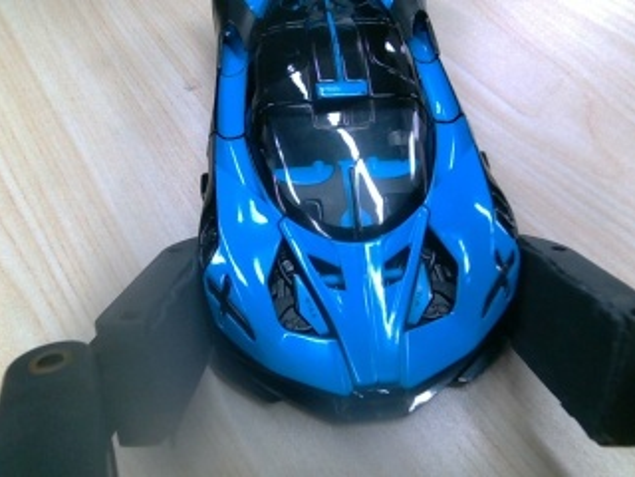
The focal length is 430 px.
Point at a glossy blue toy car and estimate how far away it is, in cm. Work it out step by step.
Pixel: (356, 235)
Edges: (205, 207), (508, 207)
Span in pixels = 508 − 205 = 303 px
True span ≈ 6.0 cm
Distance from the camera = focal length × true span ÷ span in pixels = 430 × 6.0 ÷ 303 = 8.5 cm
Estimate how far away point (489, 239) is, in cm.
8.1
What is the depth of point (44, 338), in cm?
10.3
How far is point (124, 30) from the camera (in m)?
0.165
